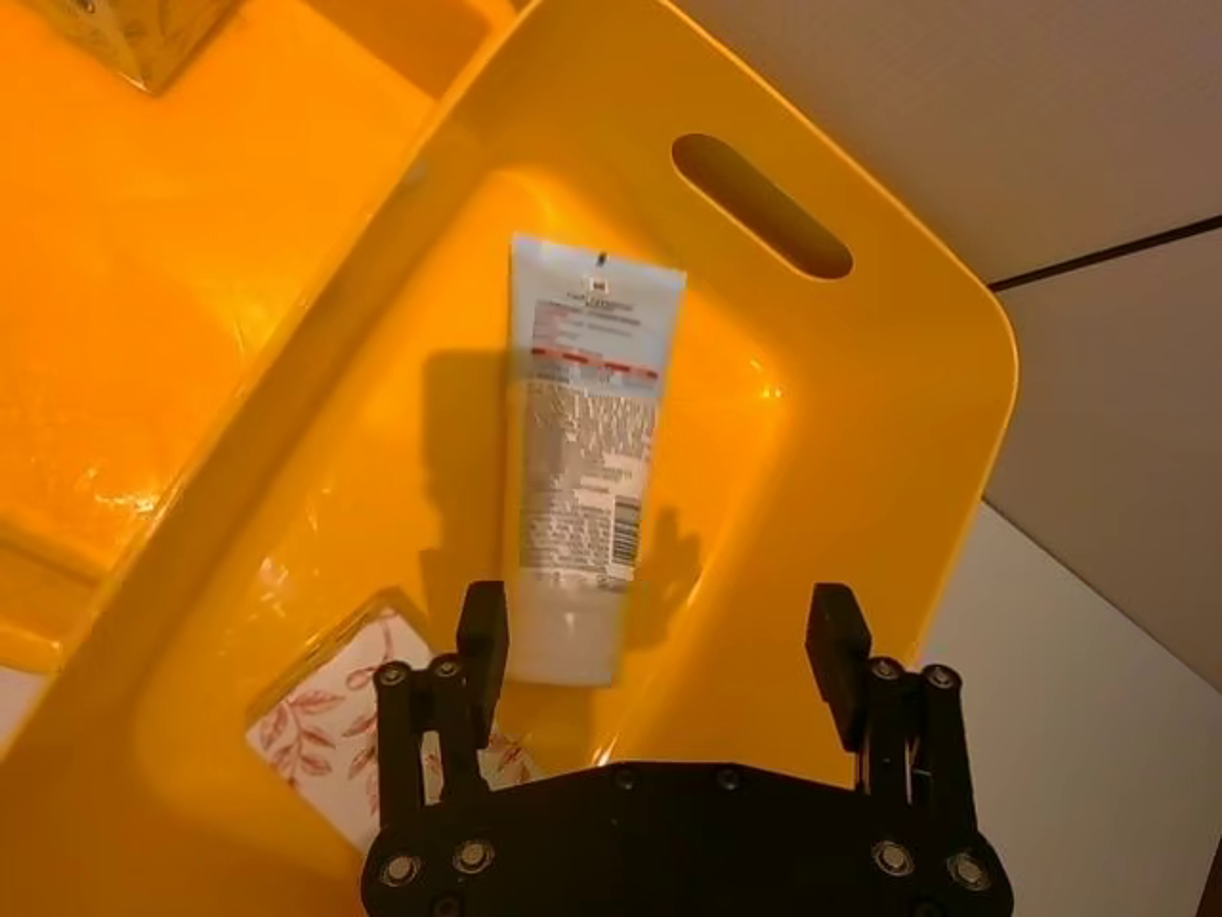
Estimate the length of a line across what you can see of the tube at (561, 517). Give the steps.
Physical size ≈ 16.8 cm
Endpoints: (538, 682), (599, 252)
Size in the image = √((599 − 538)² + (682 − 252)²) = 434 px
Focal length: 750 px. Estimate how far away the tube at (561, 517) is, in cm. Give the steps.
Depth = focal length × physical size ÷ size in the image = 750 × 16.8 ÷ 434 = 29.0 cm
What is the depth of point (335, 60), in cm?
28.6
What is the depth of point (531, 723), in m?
0.312
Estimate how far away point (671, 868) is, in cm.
10.7
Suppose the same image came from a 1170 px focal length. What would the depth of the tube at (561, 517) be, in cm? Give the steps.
Depth = focal length × physical size ÷ size in the image = 1170 × 16.8 ÷ 434 = 45.3 cm
